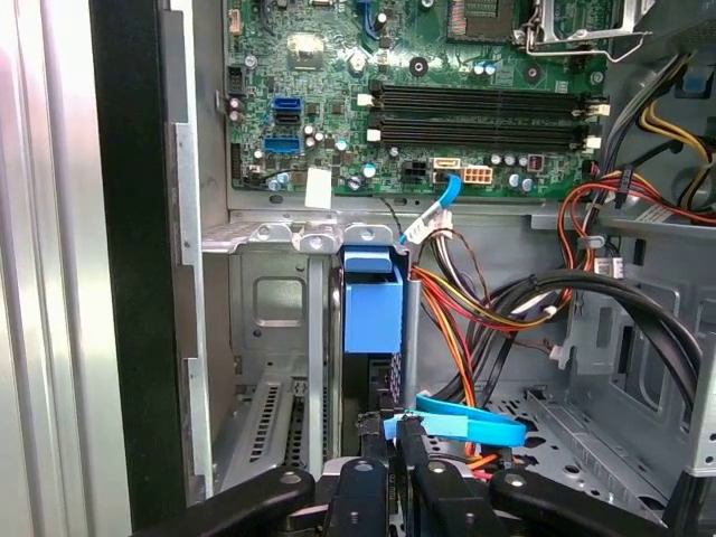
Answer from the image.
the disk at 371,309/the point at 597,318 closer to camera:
The disk at 371,309
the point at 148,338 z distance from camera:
14.4 centimeters
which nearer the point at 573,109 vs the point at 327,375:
The point at 327,375
